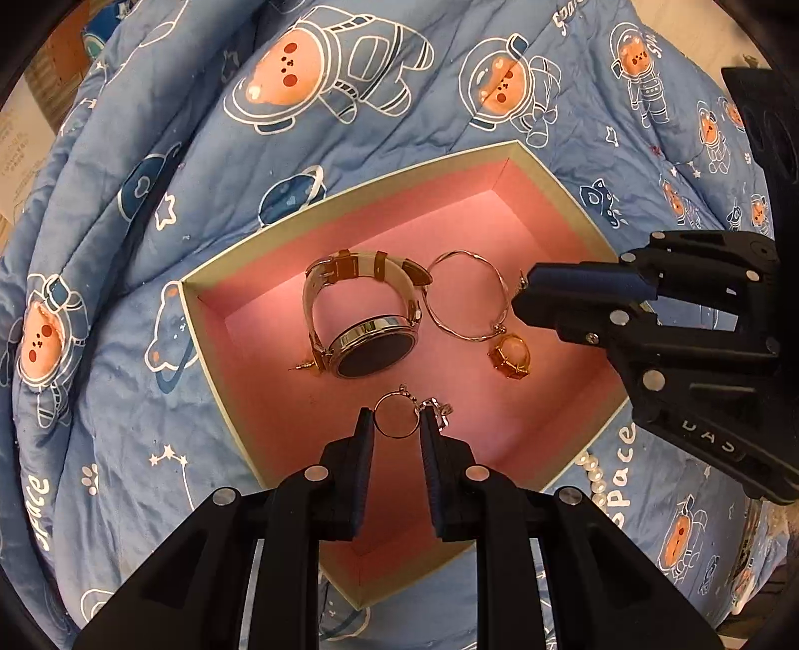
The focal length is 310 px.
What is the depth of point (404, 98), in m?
0.139
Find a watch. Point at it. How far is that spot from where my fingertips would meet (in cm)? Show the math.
Where the fingertips would meet: pixel (398, 416), depth ≈ 13.1 cm
Watch: pixel (370, 346), depth ≈ 12.1 cm
Ahead = object depth − fingertip depth = 12.1 − 13.1 = -1.0 cm
Right of the fingertips ≈ -1.1 cm
Down from the fingertips ≈ -3.1 cm
Distance = √(ahead² + right² + down²) = √((-1.0)² + (-1.1)² + (-3.1)²) = 3.4 cm
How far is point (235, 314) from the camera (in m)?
0.148
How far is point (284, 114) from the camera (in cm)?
11.7
